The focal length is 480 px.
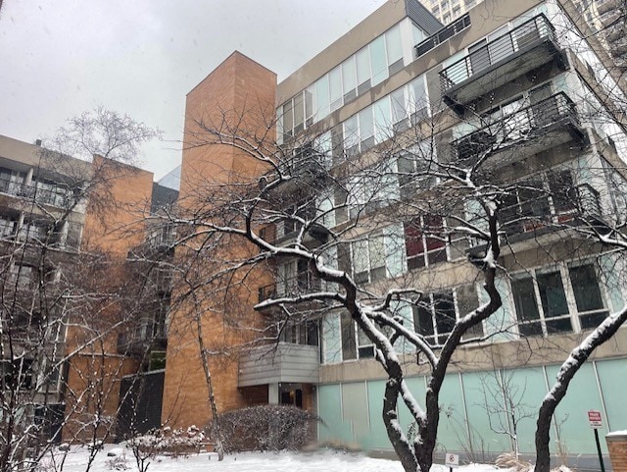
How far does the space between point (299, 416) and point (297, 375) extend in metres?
2.21

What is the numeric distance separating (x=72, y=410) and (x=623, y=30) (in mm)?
7410

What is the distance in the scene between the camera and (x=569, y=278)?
530 inches

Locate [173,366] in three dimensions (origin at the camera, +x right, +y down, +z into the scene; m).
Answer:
(-6.28, 5.86, 21.62)

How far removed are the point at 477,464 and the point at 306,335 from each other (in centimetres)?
985

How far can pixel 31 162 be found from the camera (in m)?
27.0

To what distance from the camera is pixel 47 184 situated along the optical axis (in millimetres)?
24688

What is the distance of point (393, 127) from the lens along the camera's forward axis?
9438mm

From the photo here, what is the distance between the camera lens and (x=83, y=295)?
16.0 m

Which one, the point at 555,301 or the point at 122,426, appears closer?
the point at 555,301

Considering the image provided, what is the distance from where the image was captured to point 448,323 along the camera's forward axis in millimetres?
16500

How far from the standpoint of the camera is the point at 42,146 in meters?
17.9

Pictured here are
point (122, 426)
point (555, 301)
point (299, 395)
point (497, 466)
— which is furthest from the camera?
point (299, 395)

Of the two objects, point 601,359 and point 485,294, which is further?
point 485,294

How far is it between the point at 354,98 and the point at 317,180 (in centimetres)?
1366

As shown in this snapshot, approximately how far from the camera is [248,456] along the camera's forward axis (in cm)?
1593

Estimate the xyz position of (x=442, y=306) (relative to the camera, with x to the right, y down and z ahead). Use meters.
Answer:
(4.58, 2.51, 17.08)

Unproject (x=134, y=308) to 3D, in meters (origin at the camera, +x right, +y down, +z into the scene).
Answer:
(-4.84, 1.96, 13.01)

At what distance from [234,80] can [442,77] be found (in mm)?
11240

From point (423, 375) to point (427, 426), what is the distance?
31.0ft

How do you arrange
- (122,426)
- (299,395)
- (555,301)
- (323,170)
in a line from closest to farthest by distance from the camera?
(323,170) < (555,301) < (122,426) < (299,395)

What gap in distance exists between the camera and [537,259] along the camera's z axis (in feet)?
46.8
